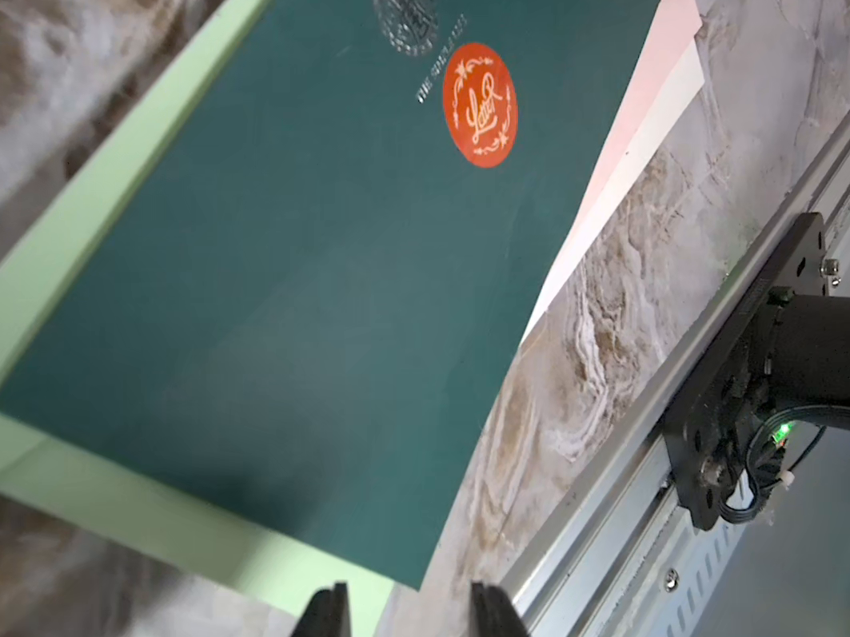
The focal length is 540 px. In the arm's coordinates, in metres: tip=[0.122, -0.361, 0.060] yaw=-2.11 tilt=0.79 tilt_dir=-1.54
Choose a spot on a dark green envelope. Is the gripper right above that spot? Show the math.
Dark green envelope: pixel (275, 345)
Going straight down, the gripper lands at: (308, 536)
Gap right in the image: about -0.008 m
Gap up in the image: about 0.042 m
Image right, in the arm's axes = (cos(yaw), sin(yaw)) = (cos(-2.11), sin(-2.11)) = (-0.513, -0.858)
Image up, in the arm's axes = (-sin(yaw), cos(yaw)) = (0.858, -0.513)
Move = gap right * image right + gap up * image up = -0.008 * (-0.513, -0.858) + 0.042 * (0.858, -0.513) = (0.040, -0.015) m
Goal = tip + move = (0.122, -0.361) + (0.040, -0.015) = (0.162, -0.376) m
Length of the move = sqrt(0.040^2 + (-0.015)^2) = 0.043 m
Lined up (within 0.02 m)? 0.043 >= 0.02, so no
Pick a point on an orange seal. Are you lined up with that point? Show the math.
Orange seal: pixel (478, 82)
Going straight down, the gripper lands at: (308, 536)
Gap right in the image: about 0.052 m
Gap up in the image: about 0.104 m
Image right, in the arm's axes = (cos(yaw), sin(yaw)) = (cos(-2.11), sin(-2.11)) = (-0.513, -0.858)
Image up, in the arm's axes = (-sin(yaw), cos(yaw)) = (0.858, -0.513)
Move = gap right * image right + gap up * image up = 0.052 * (-0.513, -0.858) + 0.104 * (0.858, -0.513) = (0.063, -0.098) m
Goal = tip + move = (0.122, -0.361) + (0.063, -0.098) = (0.185, -0.459) m
Length of the move = sqrt(0.063^2 + (-0.098)^2) = 0.117 m
Lined up (within 0.02 m)? 0.117 >= 0.02, so no
